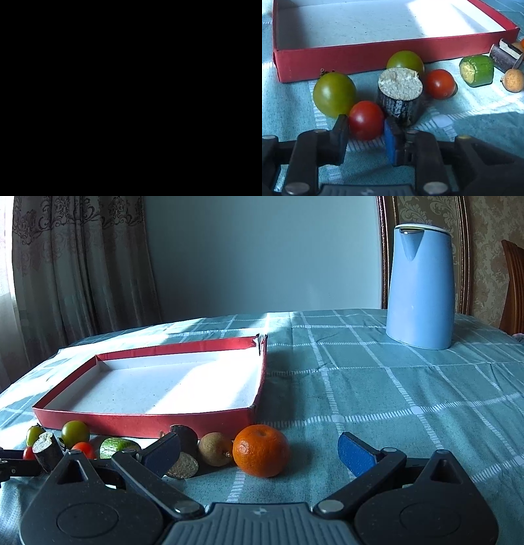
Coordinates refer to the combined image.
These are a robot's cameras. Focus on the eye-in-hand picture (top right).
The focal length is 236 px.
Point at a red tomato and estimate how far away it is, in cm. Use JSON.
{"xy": [365, 119], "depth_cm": 13.9}
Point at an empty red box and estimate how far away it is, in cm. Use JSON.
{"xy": [373, 56], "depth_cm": 21.9}
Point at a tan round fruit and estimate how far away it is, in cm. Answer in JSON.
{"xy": [514, 80], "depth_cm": 21.0}
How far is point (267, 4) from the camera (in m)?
0.354
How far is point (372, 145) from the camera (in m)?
0.157
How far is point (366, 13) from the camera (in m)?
0.345
